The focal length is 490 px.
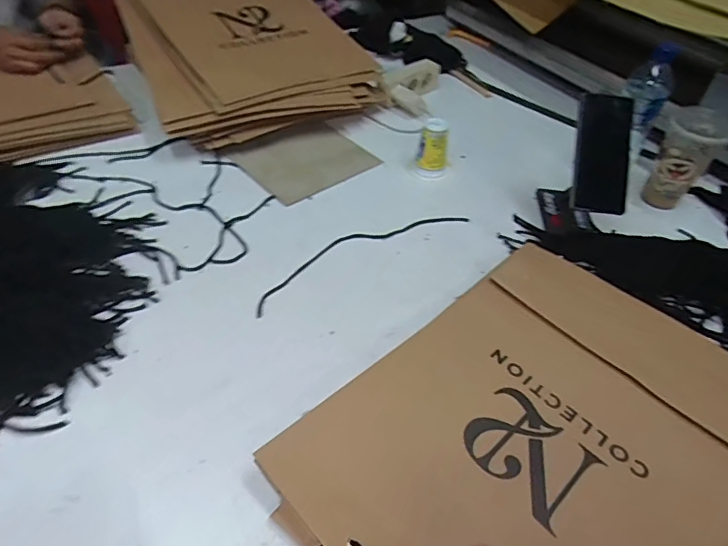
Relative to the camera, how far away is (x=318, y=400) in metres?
0.533

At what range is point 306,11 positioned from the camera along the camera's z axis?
3.371 feet

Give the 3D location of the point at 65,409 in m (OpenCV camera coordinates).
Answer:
(-0.304, 0.139, 0.499)

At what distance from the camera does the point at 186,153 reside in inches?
32.96

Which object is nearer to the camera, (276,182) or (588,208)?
(588,208)

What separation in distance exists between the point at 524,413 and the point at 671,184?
20.64 inches

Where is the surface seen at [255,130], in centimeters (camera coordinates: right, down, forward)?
(-18.8, -24.8, 85.2)

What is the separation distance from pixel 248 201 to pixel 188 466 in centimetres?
40.8

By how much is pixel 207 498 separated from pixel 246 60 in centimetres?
75.0

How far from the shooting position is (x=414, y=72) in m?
1.084

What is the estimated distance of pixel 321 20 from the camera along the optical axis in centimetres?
101.4

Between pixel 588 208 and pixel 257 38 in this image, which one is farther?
pixel 257 38

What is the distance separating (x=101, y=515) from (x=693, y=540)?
54.0 centimetres

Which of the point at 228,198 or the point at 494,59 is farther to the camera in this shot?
the point at 494,59

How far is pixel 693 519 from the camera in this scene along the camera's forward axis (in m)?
0.455

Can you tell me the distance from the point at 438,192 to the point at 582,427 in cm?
43.2

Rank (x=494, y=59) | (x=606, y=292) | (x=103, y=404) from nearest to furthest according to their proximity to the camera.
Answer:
1. (x=103, y=404)
2. (x=606, y=292)
3. (x=494, y=59)

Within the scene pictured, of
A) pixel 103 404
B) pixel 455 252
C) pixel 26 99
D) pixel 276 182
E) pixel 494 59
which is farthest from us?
pixel 494 59

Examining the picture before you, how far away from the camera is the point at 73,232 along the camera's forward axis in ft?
2.121

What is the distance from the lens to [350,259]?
2.209 ft

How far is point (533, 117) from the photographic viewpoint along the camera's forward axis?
1.042 metres

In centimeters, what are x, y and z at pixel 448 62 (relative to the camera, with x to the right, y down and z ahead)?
(21.2, -52.8, 122.3)

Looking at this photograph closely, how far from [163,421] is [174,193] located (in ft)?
1.259
